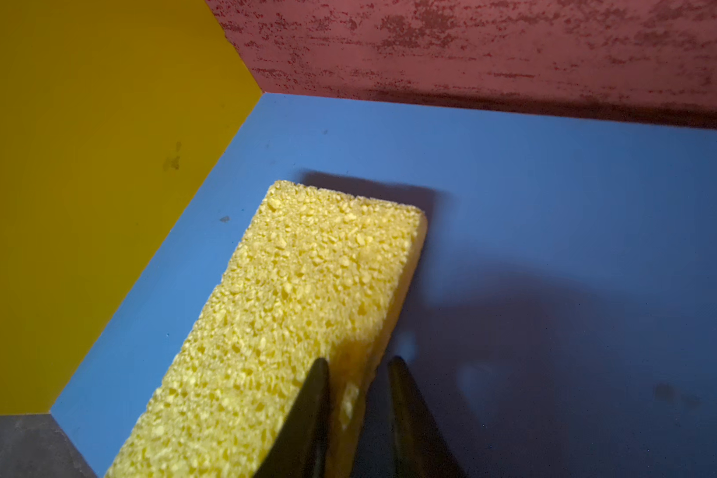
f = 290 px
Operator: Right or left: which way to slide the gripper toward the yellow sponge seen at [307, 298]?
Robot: Left.
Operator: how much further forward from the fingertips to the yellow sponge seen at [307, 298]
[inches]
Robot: 0.9in.
